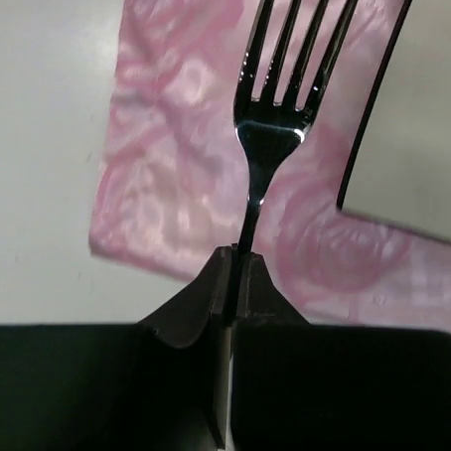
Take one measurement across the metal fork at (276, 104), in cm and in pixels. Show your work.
Real size ≈ 3.0 cm
Opposite edges: (237, 90), (315, 118)
Apparent size = √((315 − 237)² + (118 − 90)²) = 83 px
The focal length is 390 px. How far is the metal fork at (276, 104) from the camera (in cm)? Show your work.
Distance from the camera = focal length × real size ÷ apparent size = 390 × 3.0 ÷ 83 = 14.1 cm
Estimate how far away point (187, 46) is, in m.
0.239
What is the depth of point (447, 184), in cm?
24.7
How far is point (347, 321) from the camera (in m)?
0.281
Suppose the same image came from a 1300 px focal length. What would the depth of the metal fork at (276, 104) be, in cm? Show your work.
Distance from the camera = focal length × real size ÷ apparent size = 1300 × 3.0 ÷ 83 = 47.0 cm
